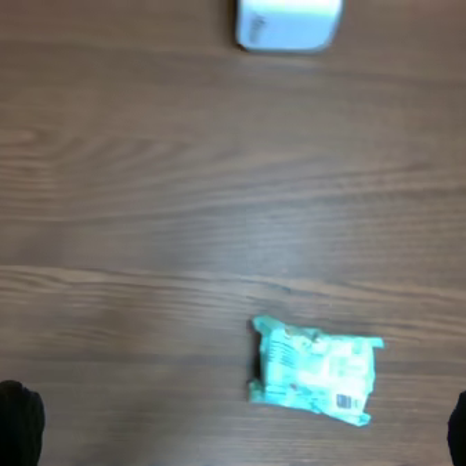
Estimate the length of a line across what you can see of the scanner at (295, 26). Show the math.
Actual span ≈ 9.5 cm
Endpoints: (234, 26), (338, 26)
Span in the image = 338 - 234 = 104 px
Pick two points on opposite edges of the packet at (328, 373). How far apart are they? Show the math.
Actual span ≈ 10.9 cm
Endpoints: (252, 359), (374, 382)
Span in the image = √((374 - 252)² + (382 - 359)²) = 124 px
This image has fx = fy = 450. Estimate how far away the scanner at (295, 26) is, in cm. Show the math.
Depth = focal length × actual span / span in the image = 450 × 9.5 / 104 = 41.1 cm
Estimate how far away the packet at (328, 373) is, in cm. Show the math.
Depth = focal length × actual span / span in the image = 450 × 10.9 / 124 = 39.6 cm
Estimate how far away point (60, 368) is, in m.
0.384
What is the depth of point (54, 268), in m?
0.393
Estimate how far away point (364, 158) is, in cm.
43.9
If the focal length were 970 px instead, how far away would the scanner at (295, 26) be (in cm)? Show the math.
Depth = focal length × actual span / span in the image = 970 × 9.5 / 104 = 88.6 cm
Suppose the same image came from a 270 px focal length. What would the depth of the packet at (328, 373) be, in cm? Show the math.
Depth = focal length × actual span / span in the image = 270 × 10.9 / 124 = 23.7 cm
